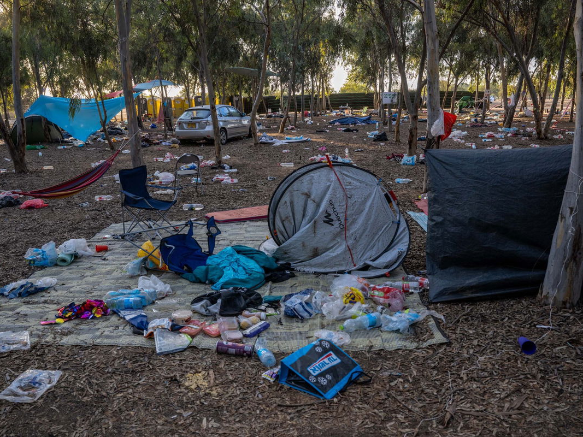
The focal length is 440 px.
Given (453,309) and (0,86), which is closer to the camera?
(453,309)

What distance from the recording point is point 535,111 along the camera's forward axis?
13.3 meters

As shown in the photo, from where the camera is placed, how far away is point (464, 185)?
3897 mm

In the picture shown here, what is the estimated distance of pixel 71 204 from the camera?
25.5 feet

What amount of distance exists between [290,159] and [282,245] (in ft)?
23.0

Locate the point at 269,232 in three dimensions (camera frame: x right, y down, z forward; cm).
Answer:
(-30, 19, 592)

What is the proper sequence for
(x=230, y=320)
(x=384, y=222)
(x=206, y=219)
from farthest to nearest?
(x=206, y=219), (x=384, y=222), (x=230, y=320)

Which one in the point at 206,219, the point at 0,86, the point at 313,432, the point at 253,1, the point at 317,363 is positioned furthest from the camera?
the point at 0,86

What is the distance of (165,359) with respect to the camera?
3110 millimetres

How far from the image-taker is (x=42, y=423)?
250 cm

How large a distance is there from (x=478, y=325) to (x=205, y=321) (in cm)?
213

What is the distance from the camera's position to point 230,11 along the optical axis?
10903mm

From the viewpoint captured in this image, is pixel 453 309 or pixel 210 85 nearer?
pixel 453 309

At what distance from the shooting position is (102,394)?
2.75 meters

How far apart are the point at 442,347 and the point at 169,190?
638cm

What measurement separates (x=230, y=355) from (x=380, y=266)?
2.02 m

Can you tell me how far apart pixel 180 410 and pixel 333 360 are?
0.99 m

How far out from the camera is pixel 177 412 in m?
2.58

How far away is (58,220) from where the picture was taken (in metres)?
6.71

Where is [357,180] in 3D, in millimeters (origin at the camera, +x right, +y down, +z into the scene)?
(719, -417, 4828)

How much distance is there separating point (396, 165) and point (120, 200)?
6061mm

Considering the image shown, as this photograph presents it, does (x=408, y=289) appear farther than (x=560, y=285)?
Yes

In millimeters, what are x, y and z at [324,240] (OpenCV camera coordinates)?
(361, 239, 4772)
